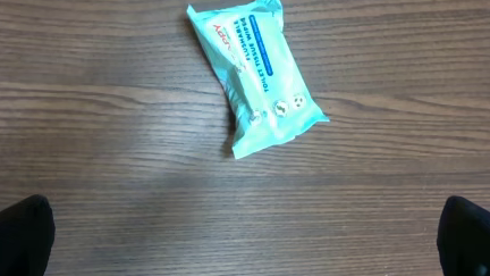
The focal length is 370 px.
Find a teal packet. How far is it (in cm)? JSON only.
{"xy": [277, 111], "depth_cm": 28.6}
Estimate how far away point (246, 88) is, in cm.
28.2
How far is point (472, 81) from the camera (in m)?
0.374
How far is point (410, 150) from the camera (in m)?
0.346
